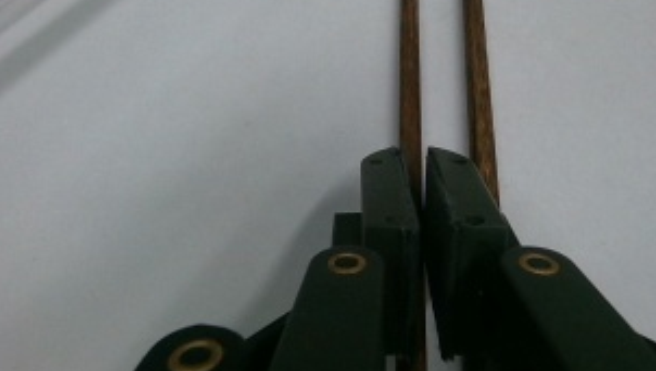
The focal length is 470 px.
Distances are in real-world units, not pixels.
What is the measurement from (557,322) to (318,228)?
0.215 ft

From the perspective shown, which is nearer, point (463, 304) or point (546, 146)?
point (463, 304)

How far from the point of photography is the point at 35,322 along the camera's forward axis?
0.363ft

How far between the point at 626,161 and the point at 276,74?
3.84 inches

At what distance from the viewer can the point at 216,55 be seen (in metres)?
0.136

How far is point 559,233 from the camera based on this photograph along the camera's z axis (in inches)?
4.38

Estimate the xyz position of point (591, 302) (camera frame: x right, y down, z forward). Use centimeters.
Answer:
(3.5, 1.6, 6.1)

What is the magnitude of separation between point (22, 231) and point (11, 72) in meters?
0.048

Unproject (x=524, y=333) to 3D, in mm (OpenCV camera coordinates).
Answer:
(26, 20, 62)

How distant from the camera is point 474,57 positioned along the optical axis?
13.0 cm

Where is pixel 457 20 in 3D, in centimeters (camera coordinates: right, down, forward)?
(3.9, -5.0, 13.7)

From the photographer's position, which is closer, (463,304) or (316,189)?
(463,304)

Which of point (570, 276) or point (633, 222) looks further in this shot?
point (633, 222)

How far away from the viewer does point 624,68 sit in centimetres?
12.8

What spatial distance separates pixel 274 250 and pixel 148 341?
0.107ft

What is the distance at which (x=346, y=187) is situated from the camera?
118mm

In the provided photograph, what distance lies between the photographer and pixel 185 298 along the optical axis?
0.363 ft

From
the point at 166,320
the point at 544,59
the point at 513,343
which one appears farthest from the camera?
the point at 544,59

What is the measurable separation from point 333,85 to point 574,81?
69mm

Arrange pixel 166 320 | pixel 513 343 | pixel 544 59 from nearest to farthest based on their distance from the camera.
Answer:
pixel 513 343
pixel 166 320
pixel 544 59

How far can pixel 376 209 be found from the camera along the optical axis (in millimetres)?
81

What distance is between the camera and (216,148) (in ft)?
0.409

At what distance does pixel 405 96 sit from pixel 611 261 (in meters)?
0.066
